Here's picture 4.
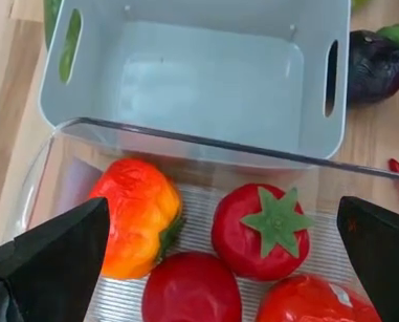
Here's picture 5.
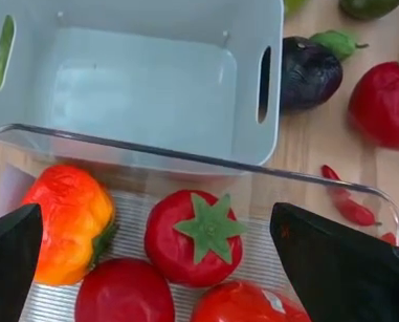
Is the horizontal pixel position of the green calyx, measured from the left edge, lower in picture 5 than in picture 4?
yes

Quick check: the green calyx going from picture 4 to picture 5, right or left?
left

